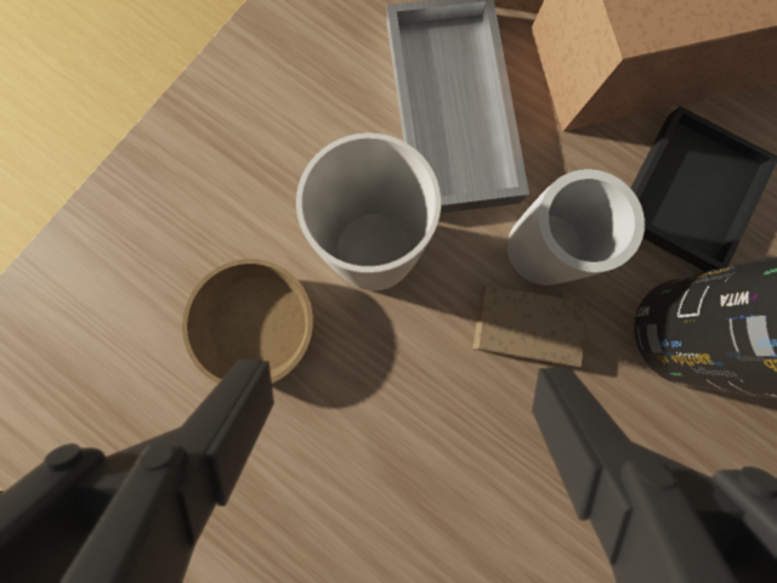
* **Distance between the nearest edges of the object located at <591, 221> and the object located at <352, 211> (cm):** 5 cm
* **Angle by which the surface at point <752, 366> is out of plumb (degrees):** 0°
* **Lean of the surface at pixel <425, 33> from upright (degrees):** 90°
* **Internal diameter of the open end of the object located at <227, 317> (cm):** 7 cm
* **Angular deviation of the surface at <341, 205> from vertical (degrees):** 4°
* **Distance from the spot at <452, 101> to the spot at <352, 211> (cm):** 10 cm
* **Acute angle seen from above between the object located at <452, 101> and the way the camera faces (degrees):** 11°
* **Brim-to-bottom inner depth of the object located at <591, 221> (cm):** 5 cm
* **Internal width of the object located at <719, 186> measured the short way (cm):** 6 cm
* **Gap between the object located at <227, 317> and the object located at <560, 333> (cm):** 10 cm
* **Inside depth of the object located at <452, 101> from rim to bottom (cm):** 1 cm
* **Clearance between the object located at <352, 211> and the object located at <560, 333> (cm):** 5 cm
